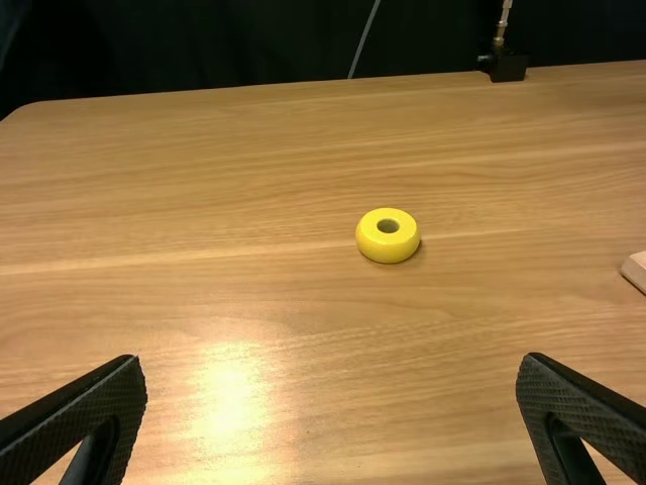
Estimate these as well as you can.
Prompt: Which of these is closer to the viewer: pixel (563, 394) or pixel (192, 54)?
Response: pixel (563, 394)

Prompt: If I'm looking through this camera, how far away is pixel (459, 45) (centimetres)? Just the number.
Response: 66.3

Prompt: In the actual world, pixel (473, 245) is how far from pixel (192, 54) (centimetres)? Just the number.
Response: 59.9

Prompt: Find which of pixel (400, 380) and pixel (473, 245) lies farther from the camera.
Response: pixel (473, 245)

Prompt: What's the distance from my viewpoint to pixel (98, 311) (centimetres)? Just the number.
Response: 27.3

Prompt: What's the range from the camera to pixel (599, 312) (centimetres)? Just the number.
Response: 25.4

